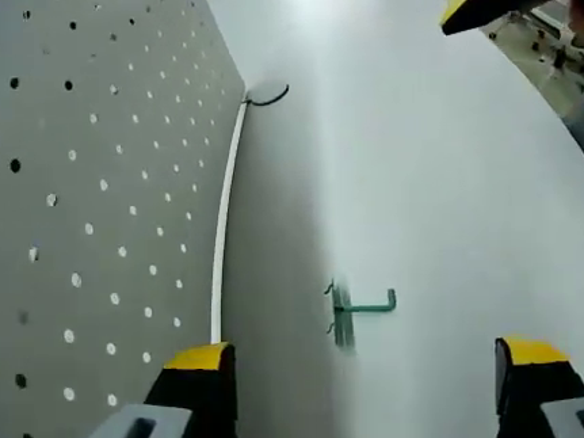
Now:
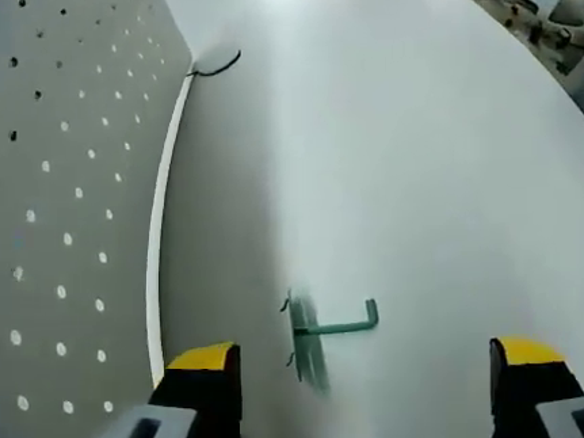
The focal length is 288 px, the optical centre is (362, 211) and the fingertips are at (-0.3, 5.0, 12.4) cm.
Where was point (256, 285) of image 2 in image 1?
[305, 273]
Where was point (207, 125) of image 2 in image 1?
[263, 151]
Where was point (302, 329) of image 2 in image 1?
[339, 307]
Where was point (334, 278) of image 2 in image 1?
[365, 271]
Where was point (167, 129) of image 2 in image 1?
[228, 153]
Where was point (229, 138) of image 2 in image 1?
[283, 164]
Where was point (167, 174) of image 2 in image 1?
[228, 196]
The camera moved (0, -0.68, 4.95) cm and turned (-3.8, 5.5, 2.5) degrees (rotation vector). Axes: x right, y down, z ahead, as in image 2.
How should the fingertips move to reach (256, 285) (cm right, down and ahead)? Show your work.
Match in image 1: (305, 273)
Lens distortion: too large to triangulate
Estimated depth: about 14.6 cm
Right of the camera: about -5.8 cm
Down from the camera: about 4.0 cm
Offset = (right, down, depth) - fingertips = (-5.8, 4.0, 14.6) - (-0.3, 5.0, 12.4) = (-5.5, -1.0, 2.2) cm
Is that point where the fingertips would close? no
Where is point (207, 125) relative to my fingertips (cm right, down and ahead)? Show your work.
Match in image 1: (263, 151)
Lens distortion: too large to triangulate
Estimated depth: about 20.4 cm
Right of the camera: about -12.7 cm
Down from the camera: about -7.1 cm
Offset = (right, down, depth) - fingertips = (-12.7, -7.1, 20.4) - (-0.3, 5.0, 12.4) = (-12.4, -12.1, 8.0) cm
Is that point where the fingertips would close? no
